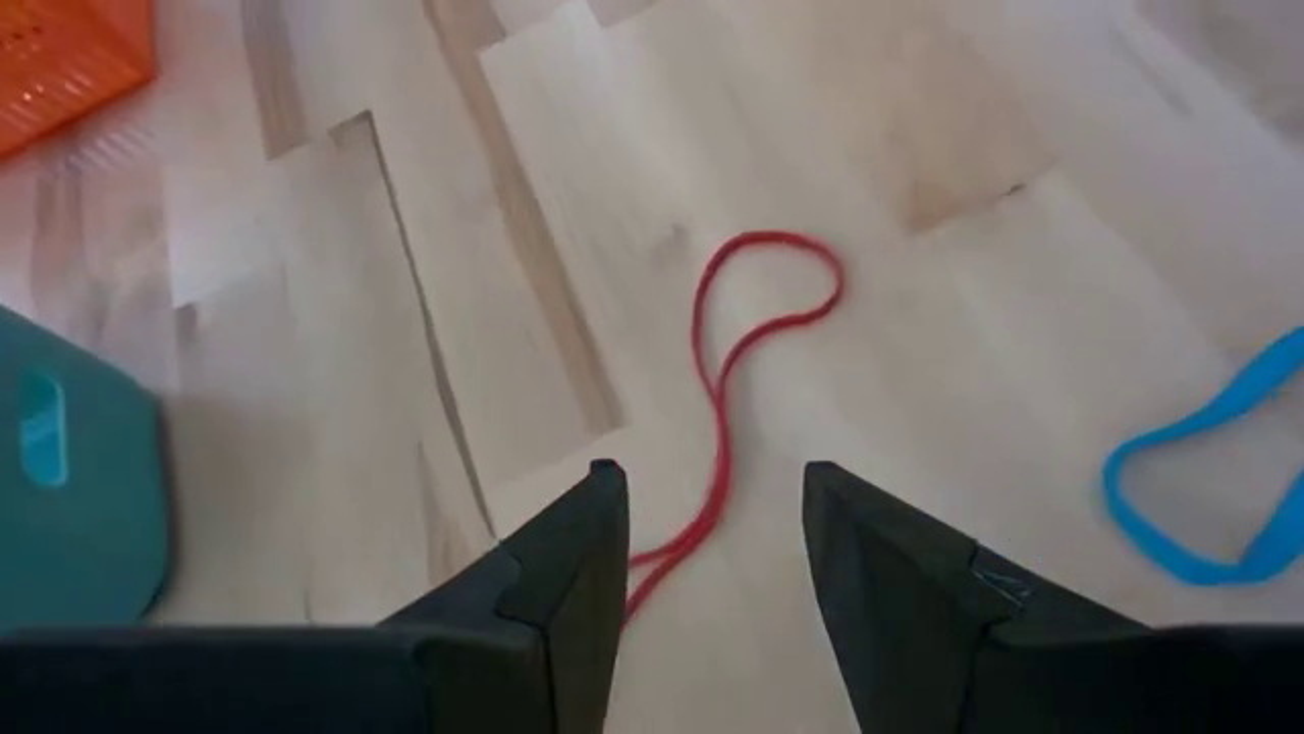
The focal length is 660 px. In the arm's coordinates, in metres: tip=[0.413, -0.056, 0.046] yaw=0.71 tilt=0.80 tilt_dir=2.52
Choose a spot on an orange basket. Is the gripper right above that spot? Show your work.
Orange basket: pixel (74, 41)
Going straight down, the gripper lands at: (753, 541)
Error right in the picture ≈ -0.239 m
Error up in the picture ≈ 0.190 m
Picture right, in the arm's axes = (cos(yaw), sin(yaw)) = (cos(0.71), sin(0.71)) = (0.758, 0.652)
Picture up, in the arm's axes = (-sin(yaw), cos(yaw)) = (-0.652, 0.758)
Move = error right * picture right + error up * picture up = -0.239 * (0.758, 0.652) + 0.190 * (-0.652, 0.758) = (-0.305, -0.012) m
New position = tip + move = (0.413, -0.056) + (-0.305, -0.012) = (0.108, -0.068) m
Length of the move = sqrt((-0.305)^2 + (-0.012)^2) = 0.305 m
Lined up (within 0.02 m)? 0.305 >= 0.02, so no
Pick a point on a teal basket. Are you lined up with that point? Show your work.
Teal basket: pixel (84, 496)
Going straight down, the gripper lands at: (753, 541)
Error right in the picture ≈ -0.162 m
Error up in the picture ≈ 0.013 m
Picture right, in the arm's axes = (cos(yaw), sin(yaw)) = (cos(0.71), sin(0.71)) = (0.758, 0.652)
Picture up, in the arm's axes = (-sin(yaw), cos(yaw)) = (-0.652, 0.758)
Move = error right * picture right + error up * picture up = -0.162 * (0.758, 0.652) + 0.013 * (-0.652, 0.758) = (-0.131, -0.096) m
New position = tip + move = (0.413, -0.056) + (-0.131, -0.096) = (0.282, -0.152) m
Length of the move = sqrt((-0.131)^2 + (-0.096)^2) = 0.162 m
Lined up (within 0.02 m)? 0.162 >= 0.02, so no
